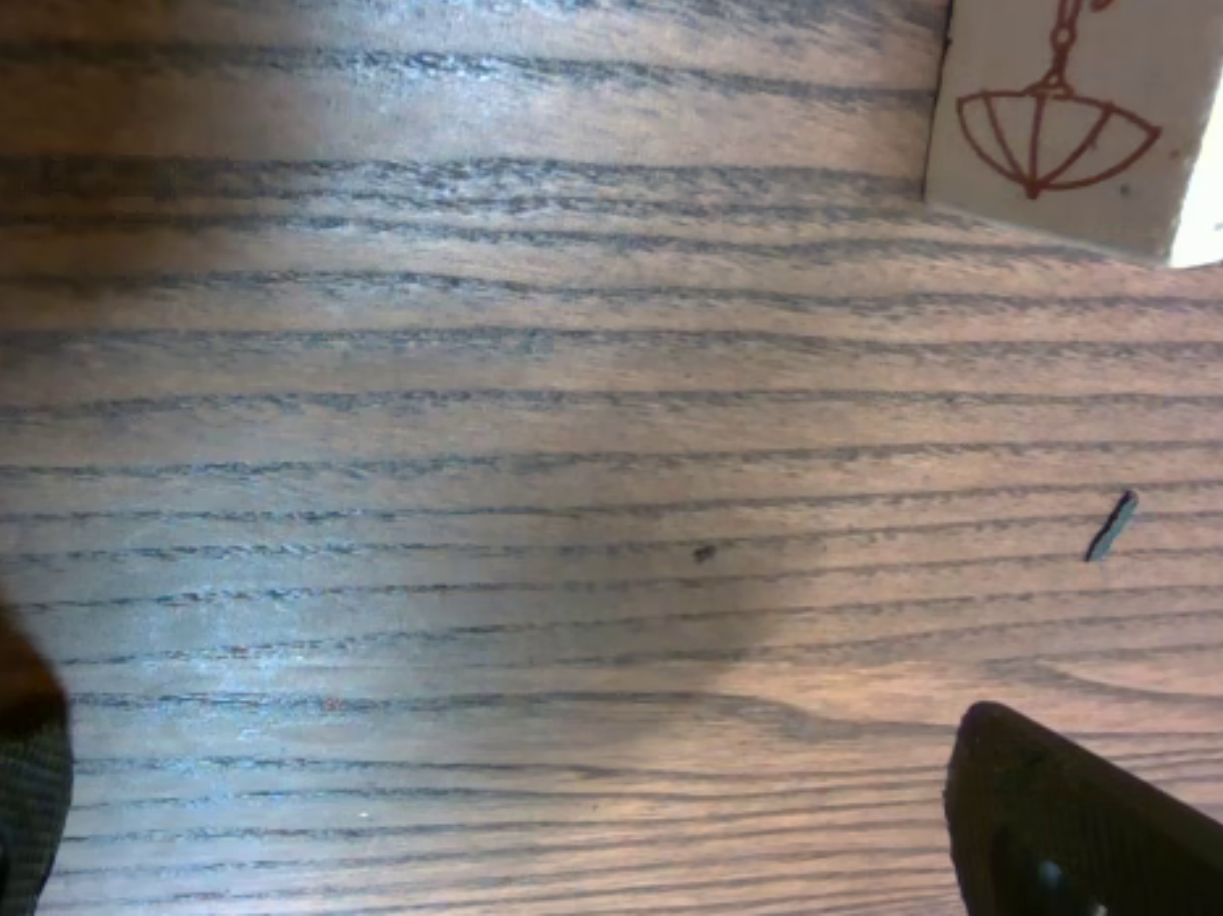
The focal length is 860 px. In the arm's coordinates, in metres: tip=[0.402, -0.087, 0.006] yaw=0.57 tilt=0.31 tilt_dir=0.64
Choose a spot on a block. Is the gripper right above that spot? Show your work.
Block: at (1129, 140)
Spot straight below the gripper: (448, 653)
Error right in the picture ≈ 0.055 m
Error up in the picture ≈ 0.064 m
Picture right, in the arm's axes = (cos(yaw), sin(yaw)) = (cos(0.57), sin(0.57)) = (0.842, 0.540)
Picture up, in the arm's axes = (-sin(yaw), cos(yaw)) = (-0.540, 0.842)
Move = error right × picture right + error up × picture up = 0.055 × (0.842, 0.540) + 0.064 × (-0.540, 0.842) = (0.012, 0.084) m
Goal = tip + move = (0.402, -0.087) + (0.012, 0.084) = (0.414, -0.003) m
Length of the move = √(0.012² + 0.084²) = 0.085 m
Lined up (within 0.02 m)? 0.085 ≥ 0.02, so no
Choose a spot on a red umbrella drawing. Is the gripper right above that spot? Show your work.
Red umbrella drawing: at (1058, 140)
Spot straight below the gripper: (448, 653)
Error right in the picture ≈ 0.055 m
Error up in the picture ≈ 0.064 m
Picture right, in the arm's axes = (cos(yaw), sin(yaw)) = (cos(0.57), sin(0.57)) = (0.842, 0.540)
Picture up, in the arm's axes = (-sin(yaw), cos(yaw)) = (-0.540, 0.842)
Move = error right × picture right + error up × picture up = 0.055 × (0.842, 0.540) + 0.064 × (-0.540, 0.842) = (0.012, 0.084) m
Goal = tip + move = (0.402, -0.087) + (0.012, 0.084) = (0.414, -0.003) m
Length of the move = √(0.012² + 0.084²) = 0.085 m
Lined up (within 0.02 m)? 0.085 ≥ 0.02, so no
